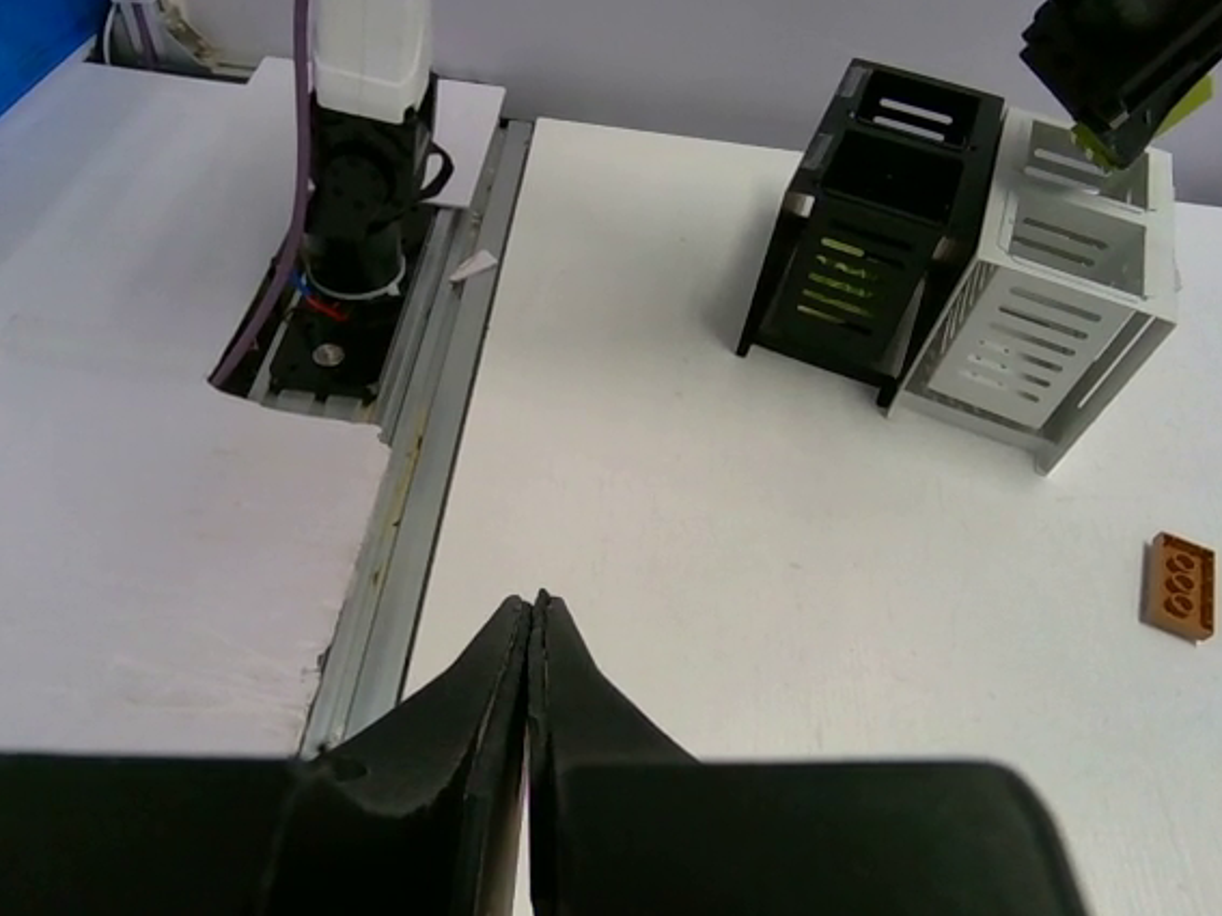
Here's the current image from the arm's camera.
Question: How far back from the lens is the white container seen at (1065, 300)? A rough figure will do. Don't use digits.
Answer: forty-six centimetres

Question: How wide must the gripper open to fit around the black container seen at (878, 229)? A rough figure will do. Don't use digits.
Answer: eleven centimetres

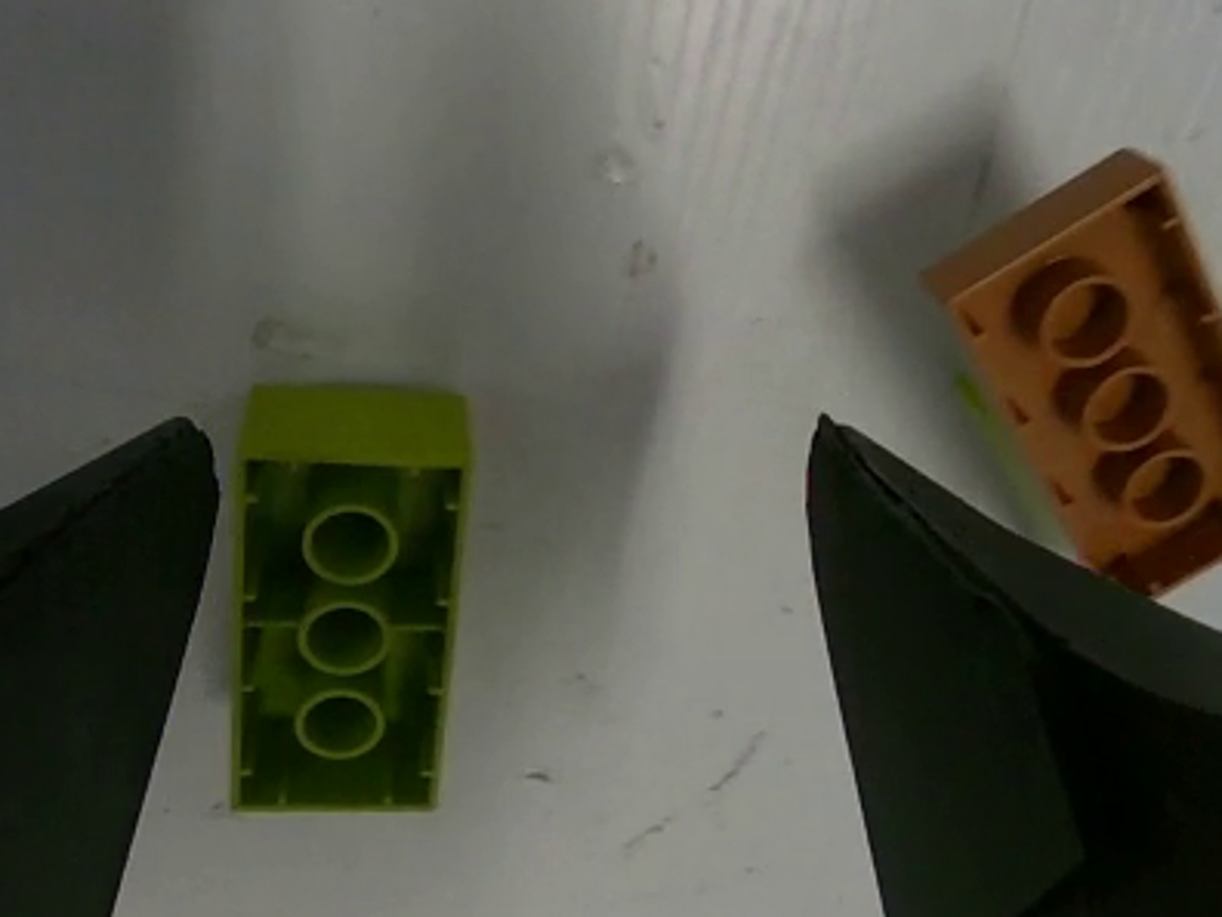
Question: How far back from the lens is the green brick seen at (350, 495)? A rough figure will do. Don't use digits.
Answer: seventeen centimetres

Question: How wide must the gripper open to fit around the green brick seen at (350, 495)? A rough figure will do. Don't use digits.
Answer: three centimetres

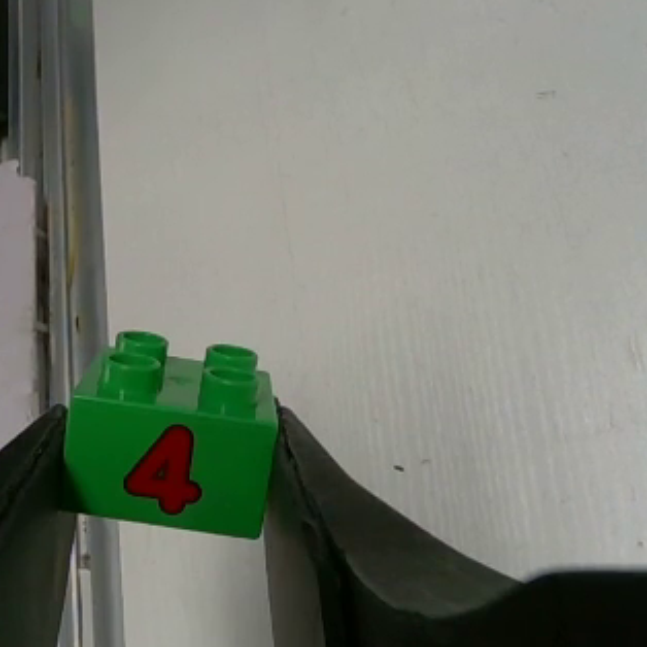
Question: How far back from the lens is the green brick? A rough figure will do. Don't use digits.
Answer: twelve centimetres

